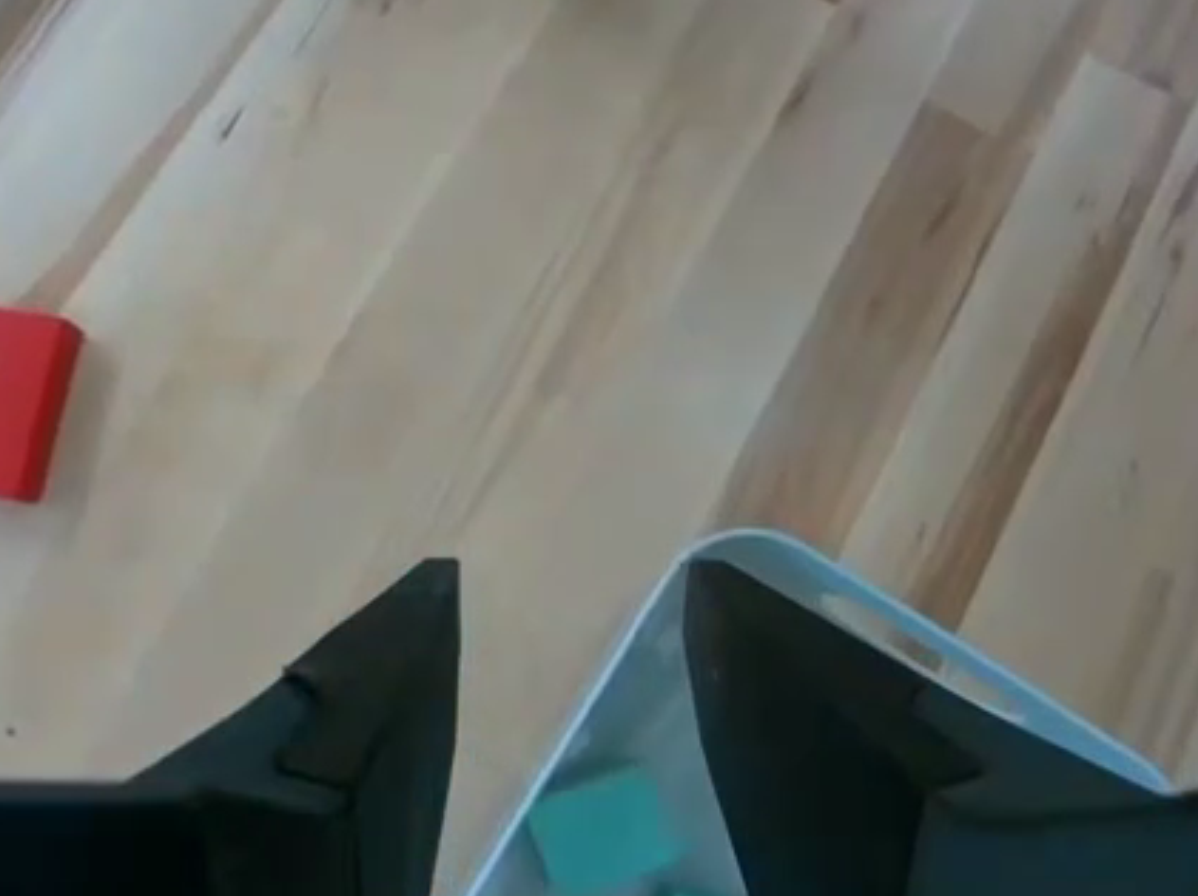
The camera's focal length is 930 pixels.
[request] To grasp the teal block at x=601, y=834, what opening width is needed? Answer in a sentence.
[reply] That'd be about 37mm.
[request] please estimate depth for the red block at x=7, y=399
Tell me briefly.
[reply] Depth: 283mm.
[request] In the actual world, the teal block at x=601, y=834 is how far from the red block at x=7, y=399? Tell me briefly.
[reply] Straight line: 222mm.
